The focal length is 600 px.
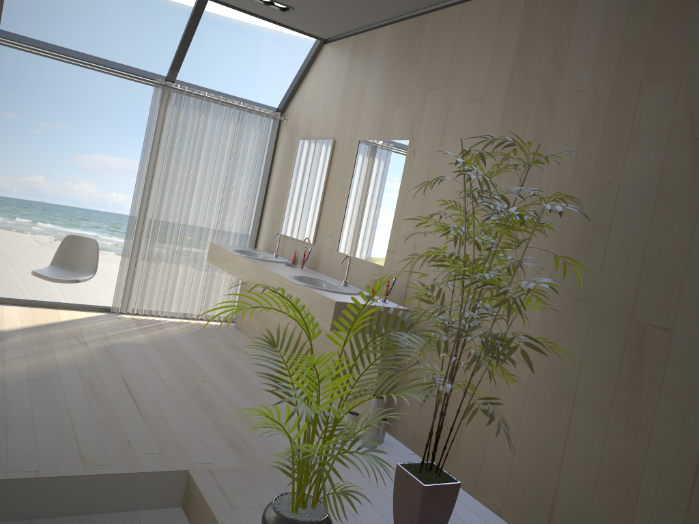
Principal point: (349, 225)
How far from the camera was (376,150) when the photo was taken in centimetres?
438

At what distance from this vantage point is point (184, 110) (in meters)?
5.40

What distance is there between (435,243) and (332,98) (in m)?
1.99

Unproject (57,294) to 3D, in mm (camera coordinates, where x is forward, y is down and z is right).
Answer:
(14529, 1651, -7017)

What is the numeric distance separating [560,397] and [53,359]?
305 centimetres

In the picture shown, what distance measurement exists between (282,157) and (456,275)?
3.43 m

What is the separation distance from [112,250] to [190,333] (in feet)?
35.0

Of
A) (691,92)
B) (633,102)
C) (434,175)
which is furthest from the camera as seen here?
(434,175)

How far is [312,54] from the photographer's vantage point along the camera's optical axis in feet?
17.9

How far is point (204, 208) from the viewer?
219 inches

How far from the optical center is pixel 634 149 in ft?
8.54

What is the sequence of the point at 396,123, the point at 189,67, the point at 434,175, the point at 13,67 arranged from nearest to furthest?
the point at 434,175 < the point at 396,123 < the point at 13,67 < the point at 189,67

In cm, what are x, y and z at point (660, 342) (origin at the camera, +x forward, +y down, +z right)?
(237, 46, 122)

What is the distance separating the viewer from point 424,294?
2692 mm

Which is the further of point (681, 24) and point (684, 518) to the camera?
point (681, 24)

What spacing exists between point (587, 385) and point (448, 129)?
5.69ft

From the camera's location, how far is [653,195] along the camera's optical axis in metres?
2.49

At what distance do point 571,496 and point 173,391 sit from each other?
2319 millimetres

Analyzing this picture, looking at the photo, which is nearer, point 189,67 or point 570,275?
point 570,275

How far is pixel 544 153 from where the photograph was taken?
9.94ft

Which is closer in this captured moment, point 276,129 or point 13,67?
point 276,129

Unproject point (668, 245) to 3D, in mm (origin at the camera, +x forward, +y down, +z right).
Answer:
(2407, 81, 1271)

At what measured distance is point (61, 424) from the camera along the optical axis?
295 cm
